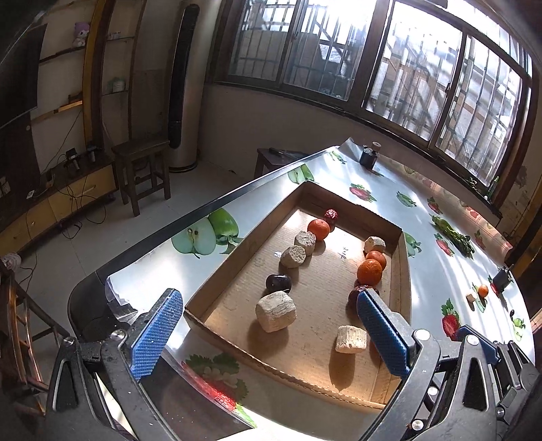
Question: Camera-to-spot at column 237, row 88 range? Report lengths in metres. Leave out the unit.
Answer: 1.45

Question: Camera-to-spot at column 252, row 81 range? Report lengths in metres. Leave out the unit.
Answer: 1.48

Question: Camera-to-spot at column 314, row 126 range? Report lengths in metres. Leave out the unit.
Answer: 1.32

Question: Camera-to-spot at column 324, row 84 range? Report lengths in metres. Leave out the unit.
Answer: 1.30

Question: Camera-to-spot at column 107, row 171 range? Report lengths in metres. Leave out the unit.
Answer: 1.11

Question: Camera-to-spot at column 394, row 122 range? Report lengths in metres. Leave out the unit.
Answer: 1.12

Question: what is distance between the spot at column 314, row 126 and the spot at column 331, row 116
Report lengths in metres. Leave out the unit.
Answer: 0.15

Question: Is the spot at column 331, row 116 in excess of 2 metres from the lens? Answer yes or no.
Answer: no

